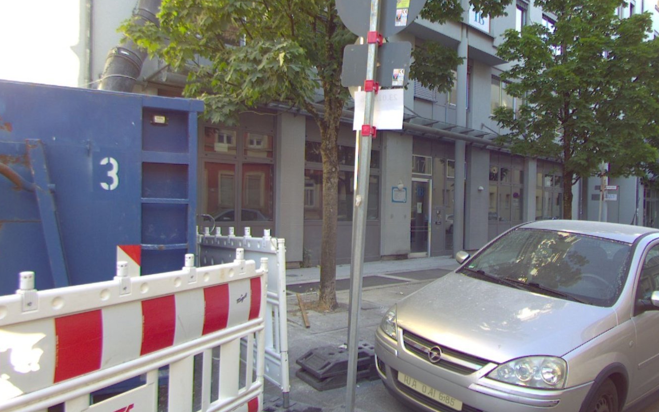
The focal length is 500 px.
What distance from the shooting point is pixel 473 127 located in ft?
45.3

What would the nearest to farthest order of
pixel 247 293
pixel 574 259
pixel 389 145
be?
pixel 574 259, pixel 247 293, pixel 389 145

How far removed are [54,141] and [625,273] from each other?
3946 mm

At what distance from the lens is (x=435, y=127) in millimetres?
12895

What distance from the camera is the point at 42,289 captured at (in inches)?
123

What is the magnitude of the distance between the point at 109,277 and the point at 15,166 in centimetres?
84

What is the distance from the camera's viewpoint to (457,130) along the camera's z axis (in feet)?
44.5

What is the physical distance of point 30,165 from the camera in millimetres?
2988

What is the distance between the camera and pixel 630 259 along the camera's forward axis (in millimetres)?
3574

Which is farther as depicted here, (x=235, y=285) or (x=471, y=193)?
(x=471, y=193)

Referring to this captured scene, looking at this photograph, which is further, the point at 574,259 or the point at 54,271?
the point at 574,259

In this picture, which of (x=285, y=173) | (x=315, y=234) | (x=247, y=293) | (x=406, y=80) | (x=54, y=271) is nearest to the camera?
(x=406, y=80)

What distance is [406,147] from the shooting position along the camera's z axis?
13797 millimetres

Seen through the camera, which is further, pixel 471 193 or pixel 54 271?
pixel 471 193

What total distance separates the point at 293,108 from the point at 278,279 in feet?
12.0

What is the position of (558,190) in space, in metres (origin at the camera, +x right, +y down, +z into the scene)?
(9.57, -0.63, 20.21)

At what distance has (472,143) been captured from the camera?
16.0 m

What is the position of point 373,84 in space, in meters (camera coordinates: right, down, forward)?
(0.25, -0.65, 2.75)

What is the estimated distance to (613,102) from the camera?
10.6 m

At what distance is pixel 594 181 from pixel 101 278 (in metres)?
26.2

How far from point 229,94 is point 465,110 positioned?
10144 millimetres

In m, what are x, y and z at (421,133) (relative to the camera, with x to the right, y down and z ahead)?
(2.65, -1.99, 14.15)

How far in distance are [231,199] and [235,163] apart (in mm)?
733
